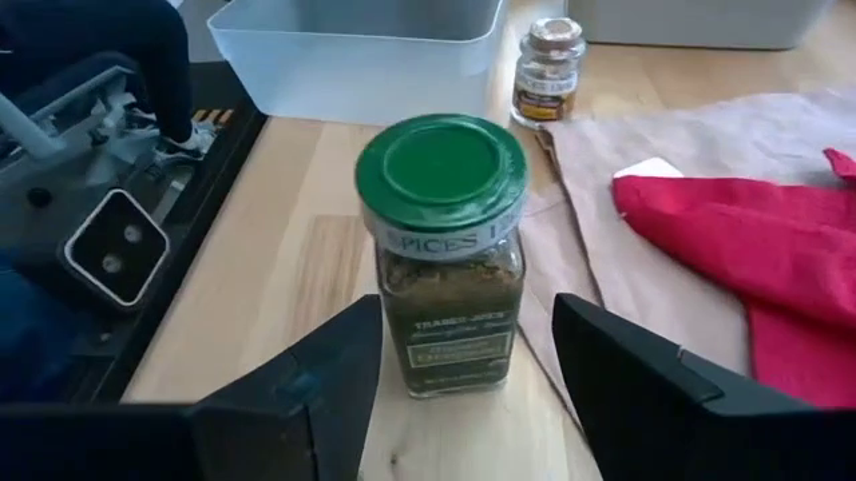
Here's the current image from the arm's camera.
Tell me the up/down offset of the tan paper located at (756,138) relative to the end effector's line of sight in the wrist image. Answer in cm. A rough figure will do.
up: 2 cm
Distance the end effector must still advance to come level with the tan paper located at (756,138) in cm? A rough figure will do.
17 cm
What lateral and vertical jog brings the TCP onto the line toward the green-lidded jar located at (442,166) in cm? A rough figure will do.
left: 1 cm, up: 3 cm
Horizontal alignment with the tan paper located at (756,138) requires moving which way, left or right?
right
